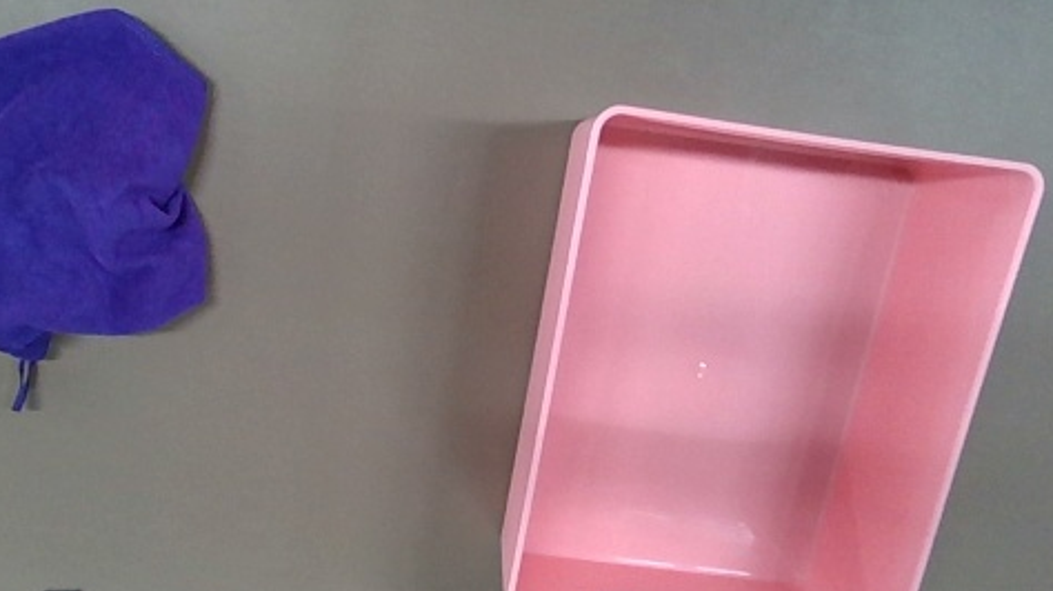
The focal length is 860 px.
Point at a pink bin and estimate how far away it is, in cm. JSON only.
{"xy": [771, 303], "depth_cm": 56.0}
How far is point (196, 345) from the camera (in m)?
0.572
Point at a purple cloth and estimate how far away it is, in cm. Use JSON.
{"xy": [67, 225], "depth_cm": 52.3}
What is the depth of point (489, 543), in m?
0.605
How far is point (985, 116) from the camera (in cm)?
53.3
